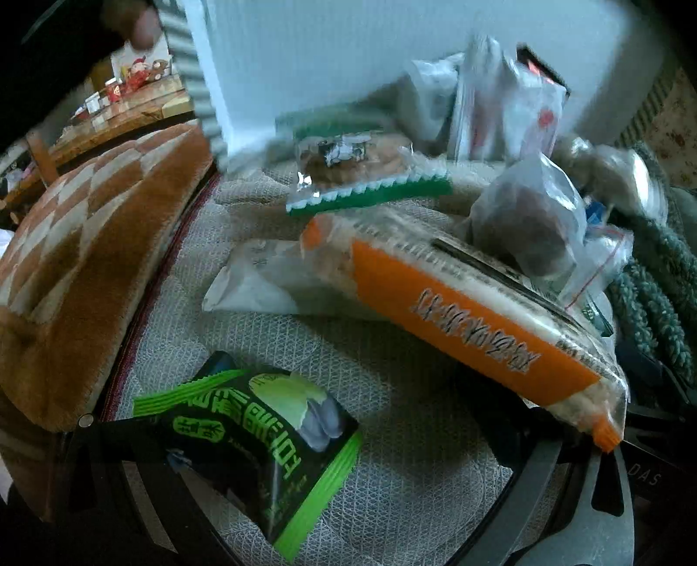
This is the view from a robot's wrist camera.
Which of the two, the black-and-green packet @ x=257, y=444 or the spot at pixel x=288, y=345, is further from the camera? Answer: The spot at pixel x=288, y=345, I'd say.
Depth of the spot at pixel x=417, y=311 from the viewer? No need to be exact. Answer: I'd say 7cm.
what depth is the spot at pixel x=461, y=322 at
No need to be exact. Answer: I'd estimate 7cm.
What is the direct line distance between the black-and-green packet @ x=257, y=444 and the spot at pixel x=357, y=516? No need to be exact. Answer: roughly 5cm
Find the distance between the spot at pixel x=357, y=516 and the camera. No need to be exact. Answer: It's roughly 7cm from the lens.
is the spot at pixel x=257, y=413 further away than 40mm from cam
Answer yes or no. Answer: Yes.
